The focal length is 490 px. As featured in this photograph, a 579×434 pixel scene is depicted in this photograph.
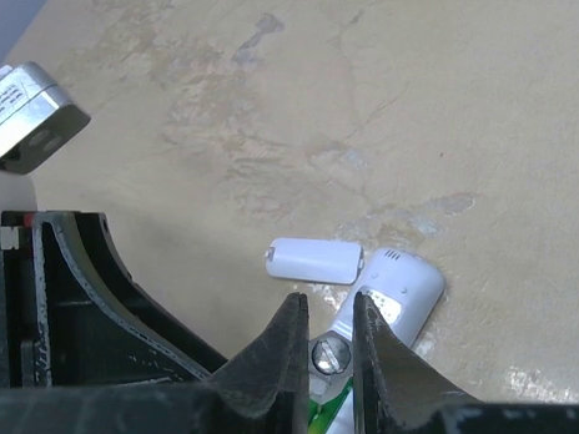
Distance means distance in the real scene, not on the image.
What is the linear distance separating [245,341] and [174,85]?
25.4 centimetres

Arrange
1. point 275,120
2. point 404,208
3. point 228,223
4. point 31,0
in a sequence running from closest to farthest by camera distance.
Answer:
point 404,208, point 228,223, point 275,120, point 31,0

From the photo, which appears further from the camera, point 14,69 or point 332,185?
point 332,185

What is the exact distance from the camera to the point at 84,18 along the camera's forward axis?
57.7cm

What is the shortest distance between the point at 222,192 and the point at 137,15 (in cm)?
27.1

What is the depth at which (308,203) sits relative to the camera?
334mm

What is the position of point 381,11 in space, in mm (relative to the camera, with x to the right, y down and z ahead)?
(72, -160, 387)

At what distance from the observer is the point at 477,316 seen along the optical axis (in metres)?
0.254

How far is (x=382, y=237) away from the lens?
300 mm

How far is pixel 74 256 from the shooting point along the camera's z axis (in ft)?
0.676

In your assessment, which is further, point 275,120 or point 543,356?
point 275,120

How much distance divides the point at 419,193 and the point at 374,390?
239mm

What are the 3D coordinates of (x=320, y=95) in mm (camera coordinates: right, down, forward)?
(24, -91, 375)

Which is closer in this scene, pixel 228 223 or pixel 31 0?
pixel 228 223

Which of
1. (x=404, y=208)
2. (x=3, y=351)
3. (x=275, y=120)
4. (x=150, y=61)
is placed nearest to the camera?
(x=3, y=351)

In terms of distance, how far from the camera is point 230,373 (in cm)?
8.7

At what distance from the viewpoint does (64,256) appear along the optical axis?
0.667 ft

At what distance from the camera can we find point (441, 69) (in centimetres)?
33.8

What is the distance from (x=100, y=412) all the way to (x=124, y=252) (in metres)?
0.371

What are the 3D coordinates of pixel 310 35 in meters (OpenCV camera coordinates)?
(0.018, -0.148, 0.410)

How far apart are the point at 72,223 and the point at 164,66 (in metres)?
0.298

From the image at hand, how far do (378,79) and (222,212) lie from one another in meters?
0.149

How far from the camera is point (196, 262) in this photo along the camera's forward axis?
353 millimetres
